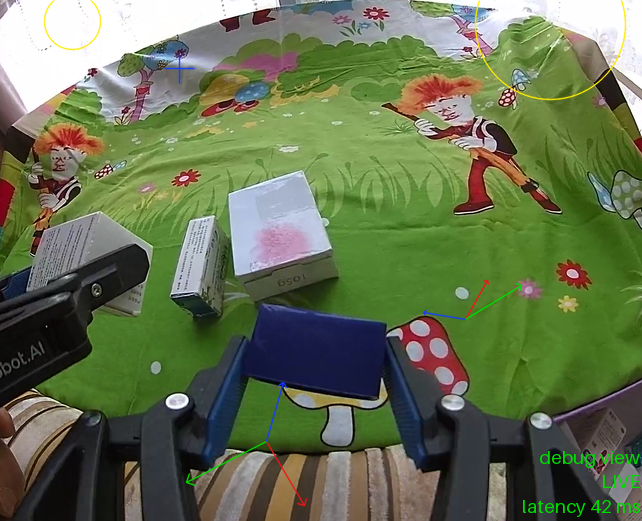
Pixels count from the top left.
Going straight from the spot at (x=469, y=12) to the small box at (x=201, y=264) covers 61.3 cm.
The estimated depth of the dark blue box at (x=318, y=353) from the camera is 10.3 cm.
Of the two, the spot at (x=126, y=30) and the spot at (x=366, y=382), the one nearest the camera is the spot at (x=366, y=382).
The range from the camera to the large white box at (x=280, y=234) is 21.2 cm.
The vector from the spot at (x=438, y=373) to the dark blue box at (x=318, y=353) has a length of 10.9 cm.
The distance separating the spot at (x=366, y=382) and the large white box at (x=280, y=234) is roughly 13.5 cm.
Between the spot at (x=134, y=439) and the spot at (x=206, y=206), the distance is 26.5 cm.
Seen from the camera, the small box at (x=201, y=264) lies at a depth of 20.8 cm.
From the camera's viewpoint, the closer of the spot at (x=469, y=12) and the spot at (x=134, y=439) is the spot at (x=134, y=439).
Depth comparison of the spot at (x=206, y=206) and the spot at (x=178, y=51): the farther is the spot at (x=178, y=51).
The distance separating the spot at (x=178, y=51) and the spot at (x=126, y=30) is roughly 17.6 cm.
